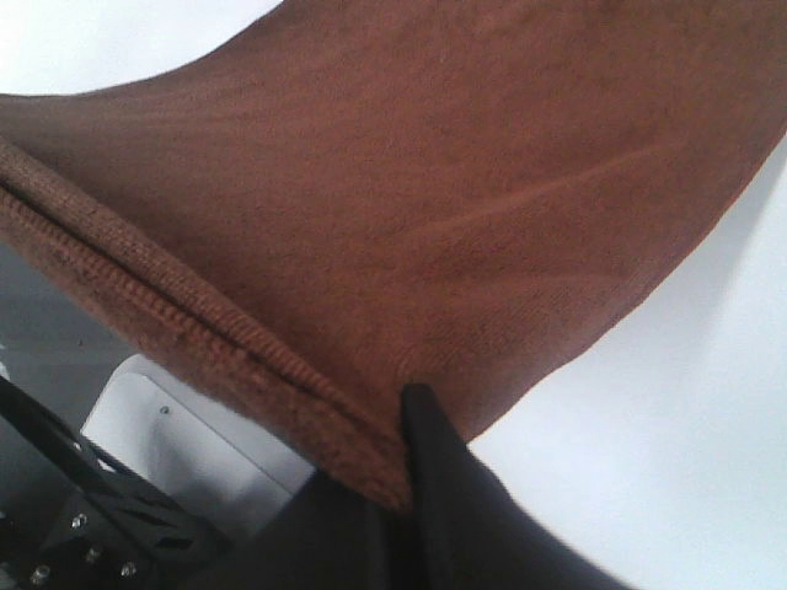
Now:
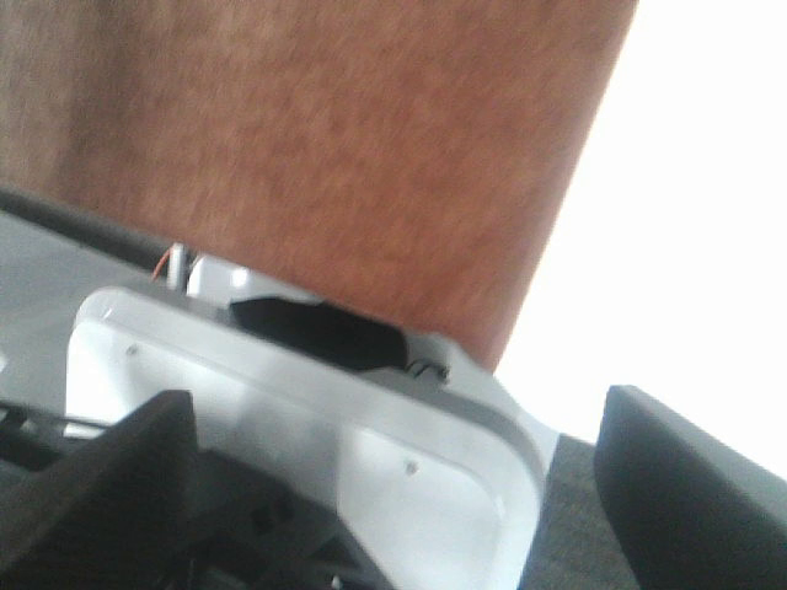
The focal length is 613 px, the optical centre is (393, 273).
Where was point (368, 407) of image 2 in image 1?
hidden
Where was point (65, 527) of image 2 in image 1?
on the gripper
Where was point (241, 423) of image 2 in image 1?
[238, 501]
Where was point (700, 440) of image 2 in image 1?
on the gripper
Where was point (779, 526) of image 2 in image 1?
on the gripper
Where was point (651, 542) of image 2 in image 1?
on the gripper
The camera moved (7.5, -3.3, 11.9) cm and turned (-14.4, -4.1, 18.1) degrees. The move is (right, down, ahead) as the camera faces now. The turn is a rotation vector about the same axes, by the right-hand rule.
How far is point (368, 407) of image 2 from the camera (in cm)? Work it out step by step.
Same point in image 1: hidden, so can't triangulate
Depth: about 47.6 cm
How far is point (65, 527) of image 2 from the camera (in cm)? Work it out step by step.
Same point in image 1: it moves with the camera, so can't triangulate
Depth: about 7.7 cm
